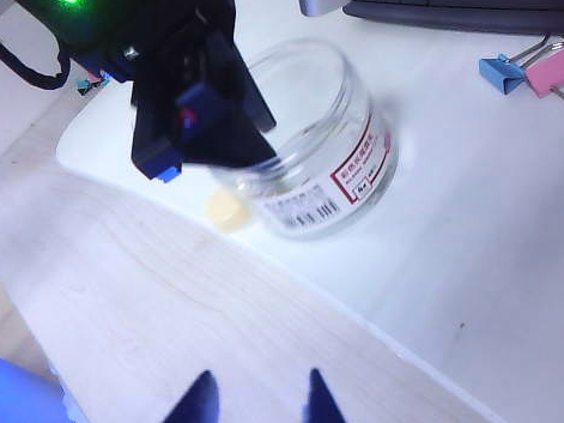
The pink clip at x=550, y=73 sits 29.3 centimeters from the camera.
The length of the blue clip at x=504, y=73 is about 2.4 centimeters.
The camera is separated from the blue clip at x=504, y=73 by 30.6 centimeters.
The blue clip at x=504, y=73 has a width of 1.7 centimeters.
